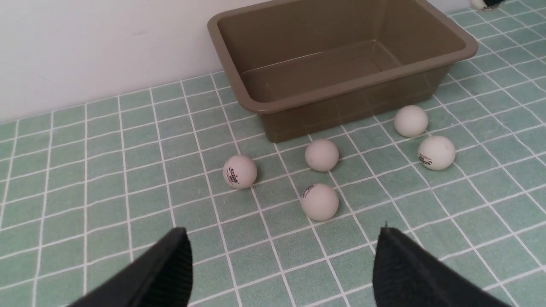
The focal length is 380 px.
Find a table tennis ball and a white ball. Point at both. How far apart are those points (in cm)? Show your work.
Table tennis ball: at (319, 198), depth ~ 39.9 cm
White ball: at (437, 147), depth ~ 43.6 cm
Difference in the image plane ~ 14.7 cm
Depth difference = 43.6 - 39.9 = 3.7 cm
Total distance = sqrt(difference in the image plane**2 + depth difference**2) = sqrt(14.7**2 + 3.7**2) = 15.2 cm
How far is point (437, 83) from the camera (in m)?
0.508
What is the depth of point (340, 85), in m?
0.435
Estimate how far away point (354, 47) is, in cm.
63.7
